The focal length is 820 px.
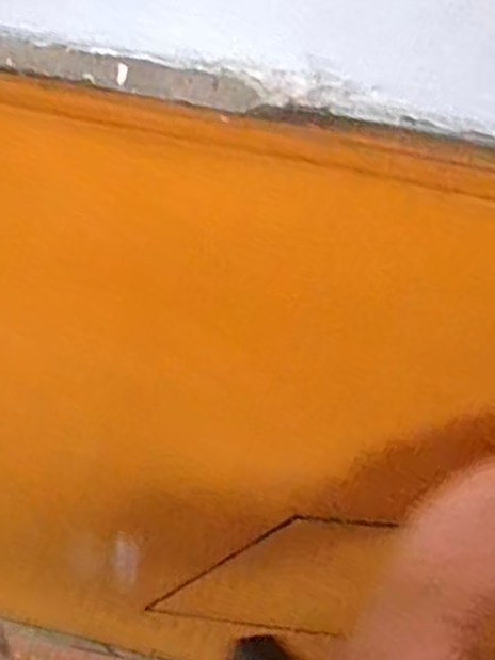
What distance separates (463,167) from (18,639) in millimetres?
584

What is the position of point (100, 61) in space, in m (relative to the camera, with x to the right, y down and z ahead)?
(-0.039, -0.072, 0.222)

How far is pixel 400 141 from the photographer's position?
0.228 m

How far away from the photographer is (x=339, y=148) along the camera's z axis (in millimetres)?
228

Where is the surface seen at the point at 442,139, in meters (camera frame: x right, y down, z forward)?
(0.051, -0.050, 0.227)

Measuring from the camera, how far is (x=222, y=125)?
8.75 inches

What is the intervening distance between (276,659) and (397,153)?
0.214m

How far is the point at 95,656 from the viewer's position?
0.666 meters

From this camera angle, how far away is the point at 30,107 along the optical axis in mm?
225

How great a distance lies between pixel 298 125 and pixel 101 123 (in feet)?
0.177

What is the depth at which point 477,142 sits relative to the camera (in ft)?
0.740

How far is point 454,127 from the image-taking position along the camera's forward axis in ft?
0.741

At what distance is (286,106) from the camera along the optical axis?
22.4cm

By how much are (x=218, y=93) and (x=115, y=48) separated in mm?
31

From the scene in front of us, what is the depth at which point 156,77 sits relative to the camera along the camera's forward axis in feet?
0.729

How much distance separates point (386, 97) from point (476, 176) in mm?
32

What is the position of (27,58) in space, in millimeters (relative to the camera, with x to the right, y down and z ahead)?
(-59, -73, 222)
